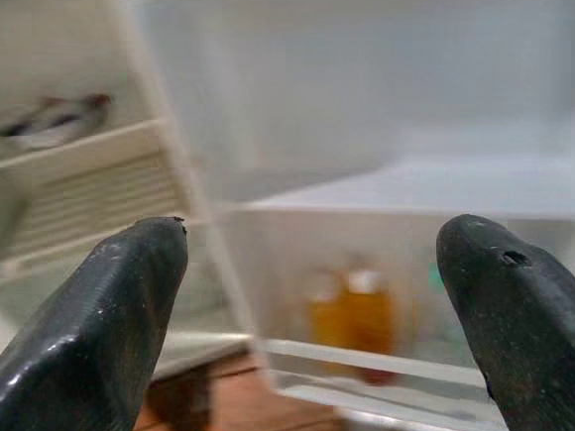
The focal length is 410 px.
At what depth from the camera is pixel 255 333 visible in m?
0.516

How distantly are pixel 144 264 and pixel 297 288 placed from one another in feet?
1.589

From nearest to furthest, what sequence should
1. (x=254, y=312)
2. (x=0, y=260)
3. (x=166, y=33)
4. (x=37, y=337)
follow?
1. (x=37, y=337)
2. (x=166, y=33)
3. (x=254, y=312)
4. (x=0, y=260)

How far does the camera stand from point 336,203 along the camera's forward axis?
1.201 ft

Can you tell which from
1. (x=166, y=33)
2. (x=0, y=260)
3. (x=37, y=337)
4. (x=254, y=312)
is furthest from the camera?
(x=0, y=260)

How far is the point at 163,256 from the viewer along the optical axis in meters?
0.086

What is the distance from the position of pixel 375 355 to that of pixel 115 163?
62.4 centimetres

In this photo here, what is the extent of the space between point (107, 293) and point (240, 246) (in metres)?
0.389

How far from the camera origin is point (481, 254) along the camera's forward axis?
7.9cm

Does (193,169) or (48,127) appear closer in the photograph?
(193,169)

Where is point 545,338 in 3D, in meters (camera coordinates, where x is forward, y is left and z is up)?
(0.063, -0.040, -0.019)

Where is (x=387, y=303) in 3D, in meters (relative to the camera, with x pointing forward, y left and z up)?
(0.483, -0.118, -0.105)

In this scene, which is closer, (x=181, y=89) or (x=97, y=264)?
(x=97, y=264)

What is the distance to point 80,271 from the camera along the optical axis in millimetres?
68

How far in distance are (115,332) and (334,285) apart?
448 millimetres

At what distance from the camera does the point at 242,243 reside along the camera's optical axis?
0.454m

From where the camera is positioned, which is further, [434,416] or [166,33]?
[434,416]

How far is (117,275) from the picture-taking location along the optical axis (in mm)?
68

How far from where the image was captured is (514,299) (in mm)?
70

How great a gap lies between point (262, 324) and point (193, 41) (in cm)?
33.9

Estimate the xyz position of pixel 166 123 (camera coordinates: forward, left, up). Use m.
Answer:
(0.340, 0.102, 0.077)

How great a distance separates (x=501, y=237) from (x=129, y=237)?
0.073 m

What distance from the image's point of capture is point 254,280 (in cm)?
48.8
